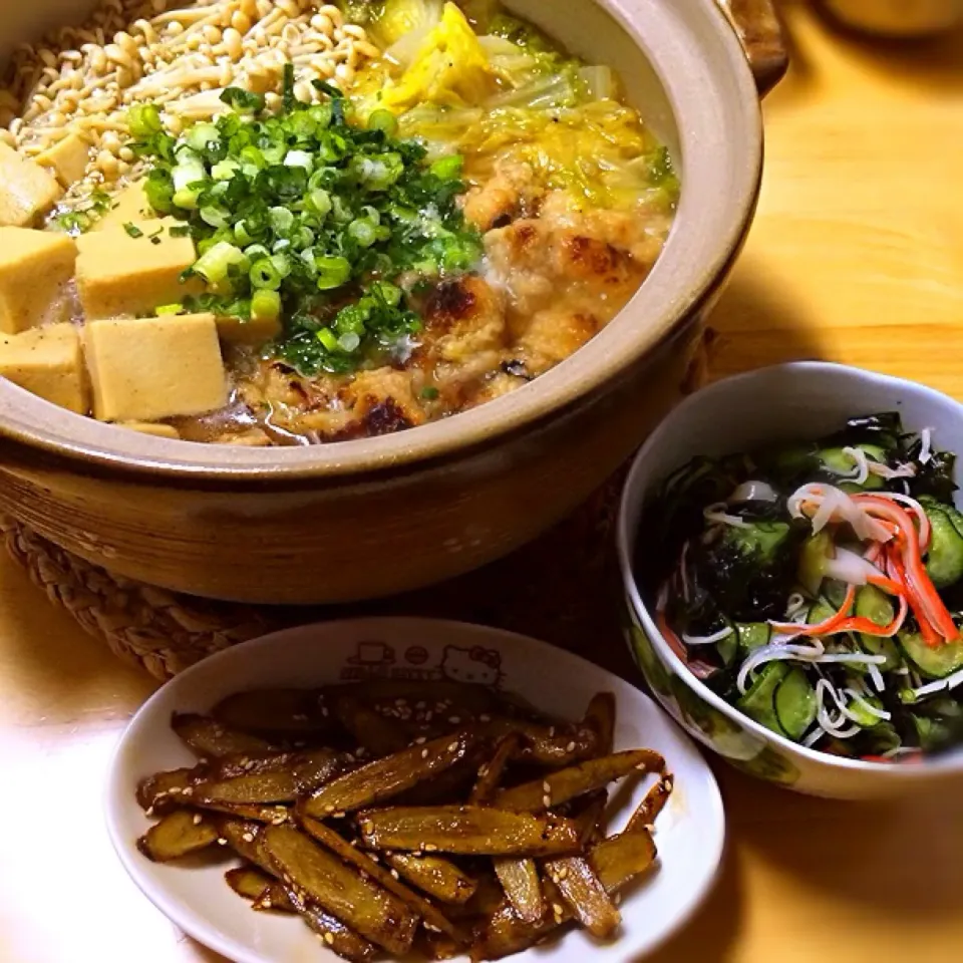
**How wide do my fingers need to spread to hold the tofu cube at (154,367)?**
I'd put it at 3.8 cm.

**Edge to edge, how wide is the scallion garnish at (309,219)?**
About 11.4 cm.

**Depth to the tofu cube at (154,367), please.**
It's roughly 50.8 cm from the lens.

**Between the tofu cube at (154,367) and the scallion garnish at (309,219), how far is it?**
About 7.6 cm apart.

